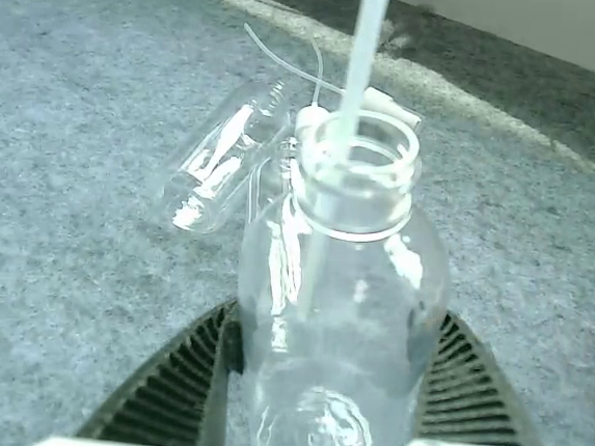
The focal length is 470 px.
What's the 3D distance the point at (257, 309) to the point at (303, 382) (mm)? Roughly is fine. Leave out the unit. 22
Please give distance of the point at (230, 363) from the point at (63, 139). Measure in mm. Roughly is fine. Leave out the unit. 222
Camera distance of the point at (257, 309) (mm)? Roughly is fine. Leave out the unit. 116
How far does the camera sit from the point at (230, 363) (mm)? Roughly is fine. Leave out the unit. 113
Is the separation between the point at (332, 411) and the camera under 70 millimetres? no
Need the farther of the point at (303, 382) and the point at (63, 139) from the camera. point at (63, 139)
